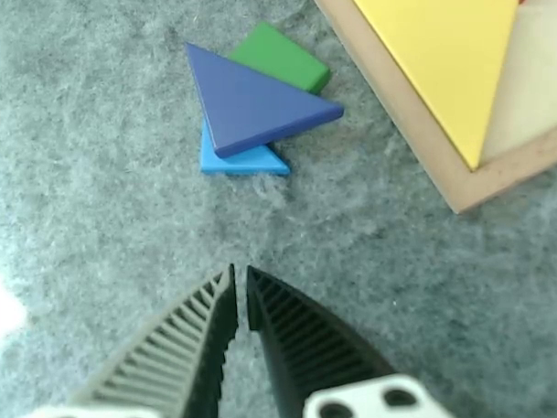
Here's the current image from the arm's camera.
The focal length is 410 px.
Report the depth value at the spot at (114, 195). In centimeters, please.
16.5 centimeters
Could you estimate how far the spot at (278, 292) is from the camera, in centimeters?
11.6 centimeters
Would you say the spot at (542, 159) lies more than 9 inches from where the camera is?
no
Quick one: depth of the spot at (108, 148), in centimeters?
17.0 centimeters
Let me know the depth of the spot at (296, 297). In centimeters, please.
11.2 centimeters
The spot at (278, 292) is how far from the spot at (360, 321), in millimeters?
41 millimeters
